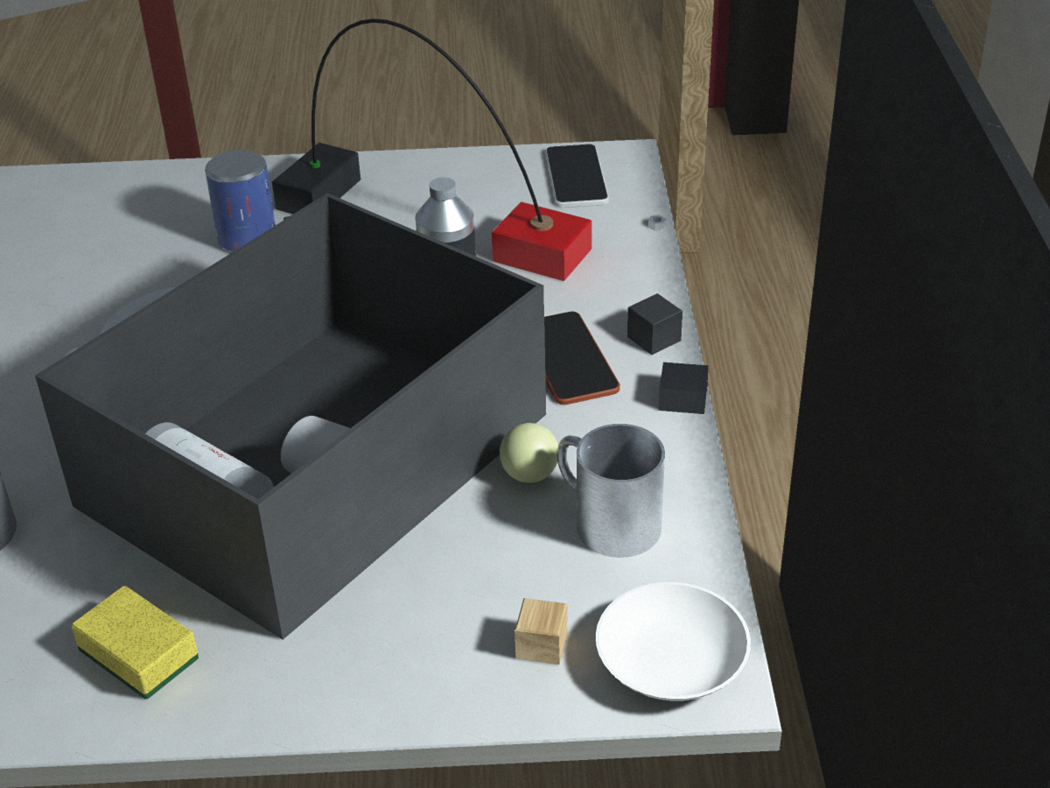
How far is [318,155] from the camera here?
2004mm

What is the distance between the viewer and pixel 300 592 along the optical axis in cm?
140.8

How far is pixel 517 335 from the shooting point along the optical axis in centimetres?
154.5

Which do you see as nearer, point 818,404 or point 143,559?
point 143,559

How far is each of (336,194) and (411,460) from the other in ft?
2.047

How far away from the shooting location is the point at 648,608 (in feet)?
4.639

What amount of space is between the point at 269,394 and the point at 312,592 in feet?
1.092

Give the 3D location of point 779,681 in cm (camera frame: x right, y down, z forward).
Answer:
(41.7, 47.2, 252.2)

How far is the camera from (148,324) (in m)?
1.542

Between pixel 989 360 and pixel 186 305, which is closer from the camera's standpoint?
pixel 989 360

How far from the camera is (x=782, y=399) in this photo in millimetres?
3082

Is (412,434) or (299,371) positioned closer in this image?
(412,434)

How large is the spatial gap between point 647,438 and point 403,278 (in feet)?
1.183

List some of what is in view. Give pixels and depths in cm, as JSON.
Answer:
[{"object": "ball", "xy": [528, 453], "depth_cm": 153.2}]

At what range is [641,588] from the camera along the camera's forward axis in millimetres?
1412

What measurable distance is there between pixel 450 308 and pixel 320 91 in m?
2.624

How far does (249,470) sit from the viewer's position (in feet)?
4.906

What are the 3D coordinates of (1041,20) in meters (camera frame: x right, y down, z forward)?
(0.996, -0.720, 2.964)
